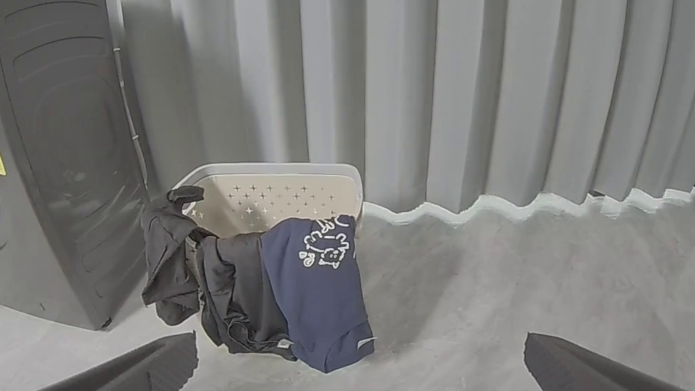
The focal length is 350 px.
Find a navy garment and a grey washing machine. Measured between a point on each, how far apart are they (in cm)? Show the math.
Navy garment: at (309, 256), depth ≈ 51.7 cm
Grey washing machine: at (55, 107), depth ≈ 61.5 cm
Gap across the image ≈ 62.2 cm
Depth gap = 61.5 - 51.7 = 9.8 cm
Straight-line distance = √(gap across the image² + depth gap²) = √(62.2² + 9.8²) = 63.0 cm
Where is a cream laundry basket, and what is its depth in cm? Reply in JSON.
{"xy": [245, 198], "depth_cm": 81.0}
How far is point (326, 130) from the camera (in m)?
1.071
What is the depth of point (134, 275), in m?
0.879
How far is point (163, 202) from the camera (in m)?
0.604
